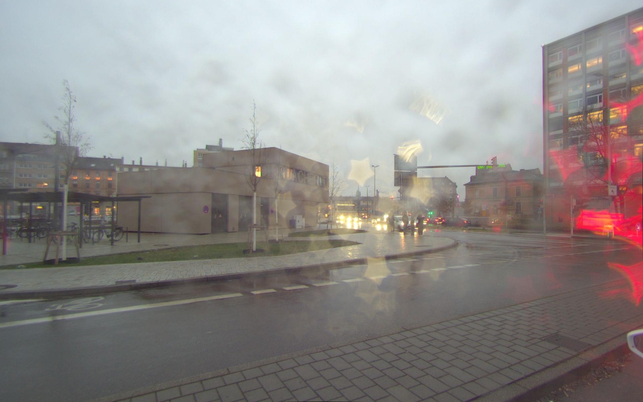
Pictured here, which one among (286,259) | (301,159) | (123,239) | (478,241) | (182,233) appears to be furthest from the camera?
(478,241)

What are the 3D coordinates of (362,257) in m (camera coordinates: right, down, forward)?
(1.23, 1.65, 10.49)

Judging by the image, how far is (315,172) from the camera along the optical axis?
39.7 m

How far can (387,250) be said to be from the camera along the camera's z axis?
12.0 metres

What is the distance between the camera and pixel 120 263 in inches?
378

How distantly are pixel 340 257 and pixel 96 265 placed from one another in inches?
279

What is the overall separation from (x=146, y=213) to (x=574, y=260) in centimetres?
3272

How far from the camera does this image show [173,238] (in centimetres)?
1944

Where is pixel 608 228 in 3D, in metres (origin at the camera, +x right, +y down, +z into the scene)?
(20.82, 1.74, 24.11)

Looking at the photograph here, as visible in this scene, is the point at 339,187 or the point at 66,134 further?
the point at 339,187

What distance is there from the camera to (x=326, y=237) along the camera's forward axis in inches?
810

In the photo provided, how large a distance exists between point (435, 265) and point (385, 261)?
1714 millimetres

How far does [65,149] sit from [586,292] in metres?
32.0

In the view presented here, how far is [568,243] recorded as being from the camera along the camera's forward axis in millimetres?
25345

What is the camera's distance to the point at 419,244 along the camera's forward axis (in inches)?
572

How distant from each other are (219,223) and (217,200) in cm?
159

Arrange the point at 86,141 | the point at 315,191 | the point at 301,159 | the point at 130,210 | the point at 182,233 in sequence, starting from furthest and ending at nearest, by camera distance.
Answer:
the point at 315,191 > the point at 301,159 > the point at 130,210 > the point at 182,233 > the point at 86,141

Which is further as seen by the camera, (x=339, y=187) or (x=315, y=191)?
(x=315, y=191)

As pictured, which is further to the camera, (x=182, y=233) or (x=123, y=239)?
(x=182, y=233)

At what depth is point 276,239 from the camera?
62.5 feet

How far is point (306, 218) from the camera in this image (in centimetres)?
3748

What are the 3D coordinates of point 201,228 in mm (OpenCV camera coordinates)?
(-8579, 1664, 23025)

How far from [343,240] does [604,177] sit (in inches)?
874
